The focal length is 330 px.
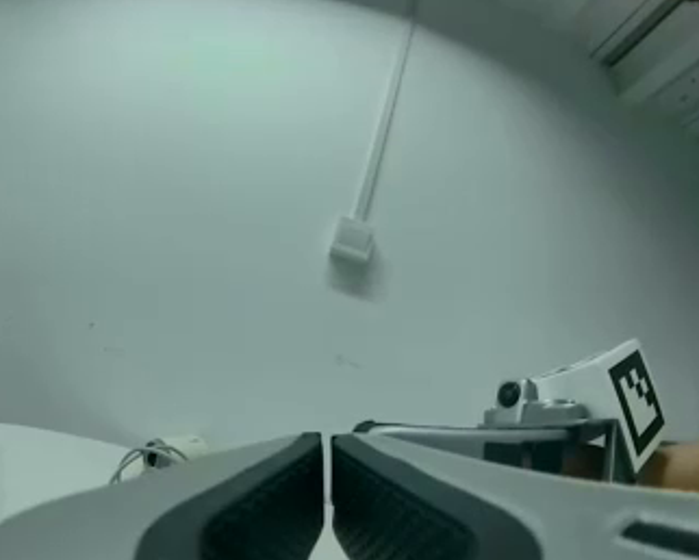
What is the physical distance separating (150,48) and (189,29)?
0.447ft

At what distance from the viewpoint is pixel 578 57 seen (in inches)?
44.84

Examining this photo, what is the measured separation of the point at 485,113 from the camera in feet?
3.043

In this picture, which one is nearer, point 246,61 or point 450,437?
point 450,437

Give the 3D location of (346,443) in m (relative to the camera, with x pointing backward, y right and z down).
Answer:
(-0.098, -0.001, 0.053)

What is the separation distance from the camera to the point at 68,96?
69.6cm

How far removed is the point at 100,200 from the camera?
66.6 centimetres

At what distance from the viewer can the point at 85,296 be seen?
619 mm

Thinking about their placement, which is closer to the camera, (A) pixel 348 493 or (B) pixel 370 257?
(A) pixel 348 493

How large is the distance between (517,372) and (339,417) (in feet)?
1.542

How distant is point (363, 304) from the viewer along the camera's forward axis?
0.737 meters

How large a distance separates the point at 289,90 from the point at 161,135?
1.188 ft

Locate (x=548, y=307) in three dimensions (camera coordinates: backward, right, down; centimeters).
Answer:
(-83.8, 55.1, 7.4)

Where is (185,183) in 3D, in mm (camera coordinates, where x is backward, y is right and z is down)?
(-713, -390, -233)

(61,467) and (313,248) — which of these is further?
(313,248)

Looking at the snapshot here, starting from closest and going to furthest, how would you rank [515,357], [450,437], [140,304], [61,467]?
[450,437] < [61,467] < [140,304] < [515,357]

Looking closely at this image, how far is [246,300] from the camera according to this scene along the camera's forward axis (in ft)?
2.262

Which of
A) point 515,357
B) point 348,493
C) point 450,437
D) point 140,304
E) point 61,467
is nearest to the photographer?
point 348,493

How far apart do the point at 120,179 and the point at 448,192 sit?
0.839 meters

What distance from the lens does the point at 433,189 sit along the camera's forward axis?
0.831m

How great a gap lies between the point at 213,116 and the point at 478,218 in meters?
0.747

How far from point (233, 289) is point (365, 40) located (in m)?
0.865

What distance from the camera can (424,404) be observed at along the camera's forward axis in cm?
71.9
